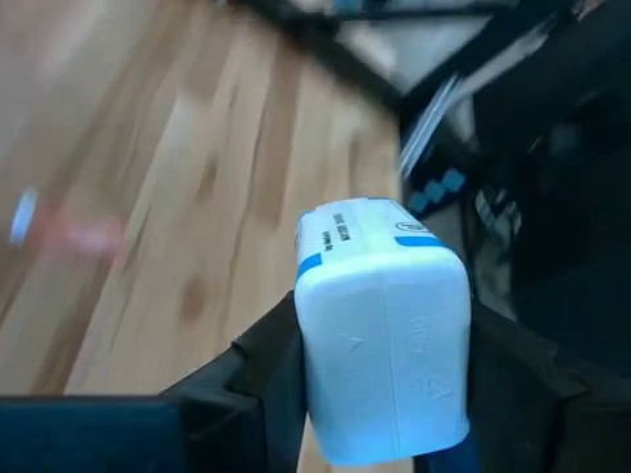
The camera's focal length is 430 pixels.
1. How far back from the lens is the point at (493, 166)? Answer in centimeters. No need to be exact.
About 80 centimeters from the camera.
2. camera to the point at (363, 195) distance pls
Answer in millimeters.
Roughly 547 millimeters.
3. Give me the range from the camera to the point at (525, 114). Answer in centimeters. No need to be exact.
76 centimeters from the camera.
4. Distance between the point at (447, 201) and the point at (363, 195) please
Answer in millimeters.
I get 356 millimeters.
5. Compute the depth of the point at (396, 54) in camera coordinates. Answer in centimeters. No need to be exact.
Roughly 63 centimeters.
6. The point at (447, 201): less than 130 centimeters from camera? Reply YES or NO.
YES
